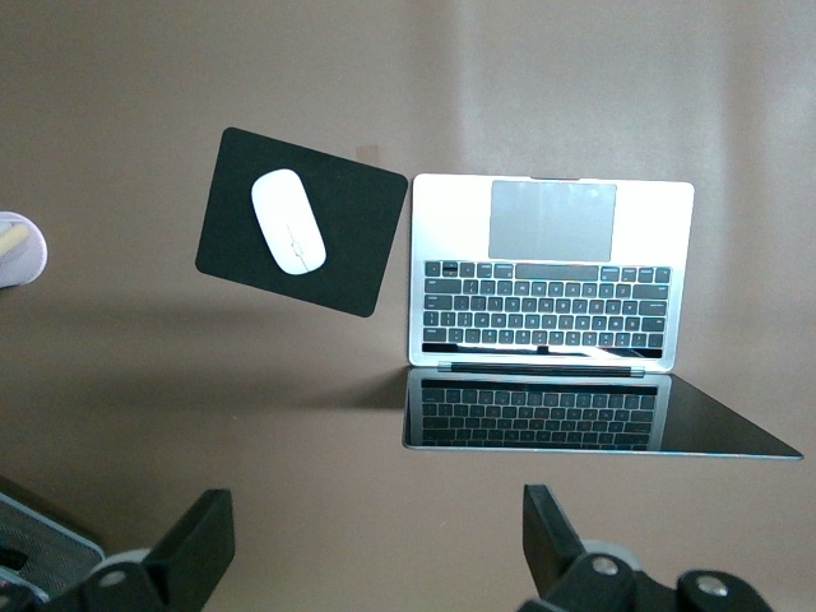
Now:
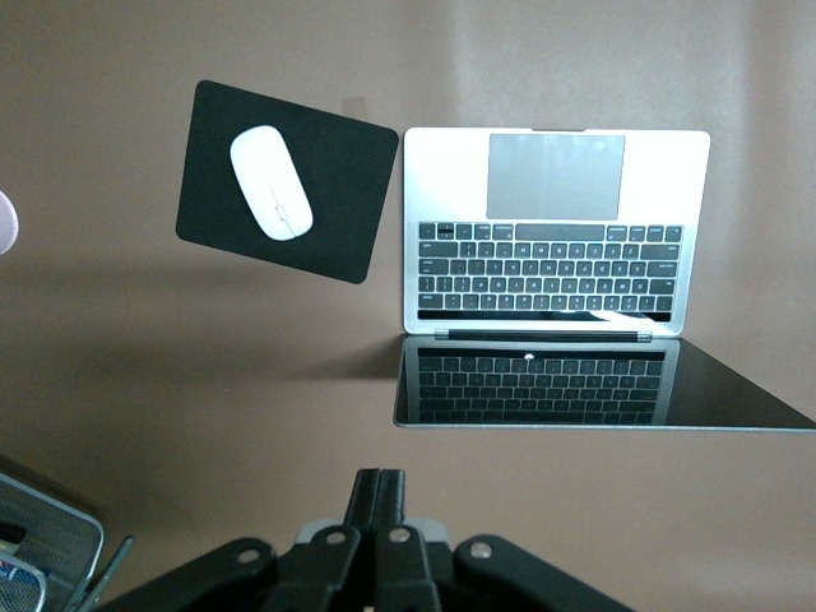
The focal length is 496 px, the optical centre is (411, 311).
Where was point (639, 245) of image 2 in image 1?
[631, 285]
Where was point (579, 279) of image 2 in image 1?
[575, 316]
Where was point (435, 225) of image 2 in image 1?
[440, 263]
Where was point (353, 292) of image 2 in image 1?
[361, 325]
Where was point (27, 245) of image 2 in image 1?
[53, 275]
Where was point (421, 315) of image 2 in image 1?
[425, 348]
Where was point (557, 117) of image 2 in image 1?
[554, 167]
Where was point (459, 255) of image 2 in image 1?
[462, 292]
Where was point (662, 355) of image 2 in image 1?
[654, 390]
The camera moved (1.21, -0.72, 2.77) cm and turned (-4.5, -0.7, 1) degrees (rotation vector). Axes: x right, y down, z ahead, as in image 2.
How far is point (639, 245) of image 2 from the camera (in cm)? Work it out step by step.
In image 1: (631, 285)
Lens distortion: small
With the camera's turn undone = (631, 285) rotated by (4.5, 0.7, -1) degrees = (639, 241)
Disparity in y = 241 − 245 = -4 px, too small to triangulate
Depth by eye ≈ 51.1 cm
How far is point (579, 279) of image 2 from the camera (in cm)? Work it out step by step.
In image 1: (575, 316)
Lens distortion: small
With the camera's turn undone = (575, 316) rotated by (4.5, 0.7, -1) degrees = (582, 274)
Disparity in y = 274 − 279 = -5 px, too small to triangulate
Depth by eye ≈ 52.0 cm
